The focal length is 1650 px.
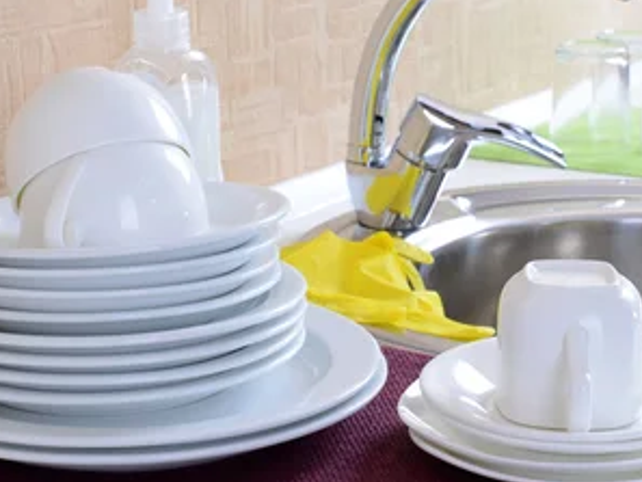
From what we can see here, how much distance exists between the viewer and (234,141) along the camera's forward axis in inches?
58.9

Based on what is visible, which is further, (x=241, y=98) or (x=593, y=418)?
(x=241, y=98)

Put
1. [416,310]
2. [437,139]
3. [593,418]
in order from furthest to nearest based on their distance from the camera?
[437,139] → [416,310] → [593,418]

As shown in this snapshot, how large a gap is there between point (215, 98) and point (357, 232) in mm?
232

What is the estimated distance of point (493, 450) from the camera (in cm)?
92

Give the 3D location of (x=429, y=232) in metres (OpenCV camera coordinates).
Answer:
(0.10, -0.01, 1.51)

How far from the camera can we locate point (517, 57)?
202 cm

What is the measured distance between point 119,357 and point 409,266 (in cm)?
49

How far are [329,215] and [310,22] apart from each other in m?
0.19

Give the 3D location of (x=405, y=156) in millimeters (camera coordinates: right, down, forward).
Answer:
(74, -74, 1450)

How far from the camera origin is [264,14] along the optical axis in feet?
4.94

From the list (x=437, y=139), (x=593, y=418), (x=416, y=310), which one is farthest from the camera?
(x=437, y=139)

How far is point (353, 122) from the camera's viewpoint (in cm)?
146

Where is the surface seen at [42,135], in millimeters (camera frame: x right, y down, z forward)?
(-159, -61, 951)

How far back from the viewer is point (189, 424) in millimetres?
905

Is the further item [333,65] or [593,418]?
[333,65]

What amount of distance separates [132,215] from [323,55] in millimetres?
685

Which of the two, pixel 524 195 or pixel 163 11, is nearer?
pixel 163 11

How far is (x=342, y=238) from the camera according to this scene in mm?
1415

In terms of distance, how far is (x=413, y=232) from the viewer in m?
1.48

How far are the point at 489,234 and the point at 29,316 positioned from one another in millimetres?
726

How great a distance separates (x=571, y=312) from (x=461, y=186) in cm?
75

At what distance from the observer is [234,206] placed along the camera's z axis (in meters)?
1.09
